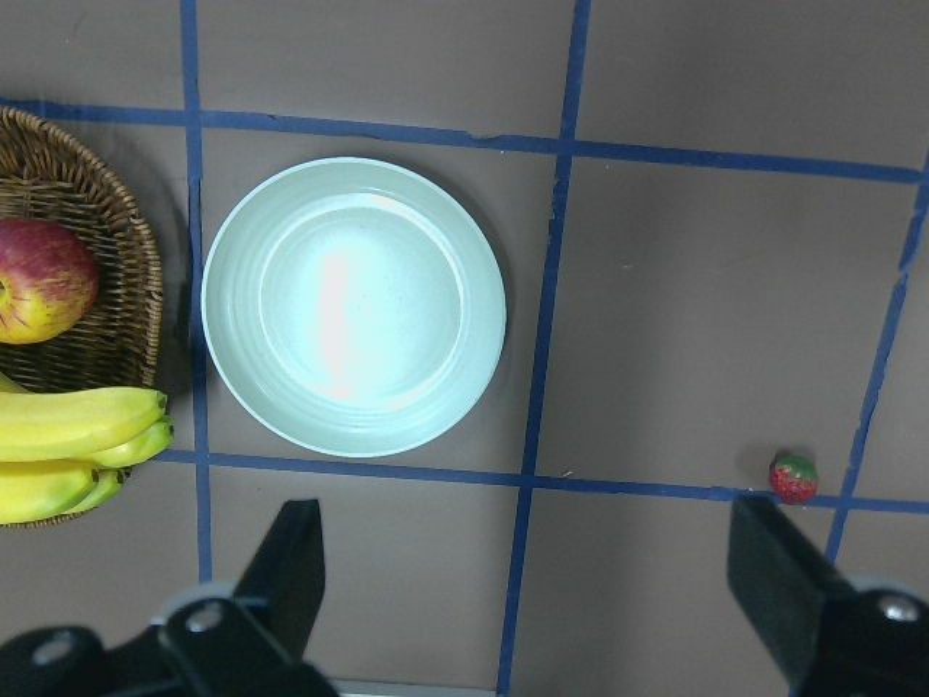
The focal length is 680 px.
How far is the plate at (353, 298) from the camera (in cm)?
43.9
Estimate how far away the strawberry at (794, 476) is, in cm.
48.2
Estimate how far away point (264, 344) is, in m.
0.460
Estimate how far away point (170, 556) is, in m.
0.519
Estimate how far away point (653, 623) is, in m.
0.536
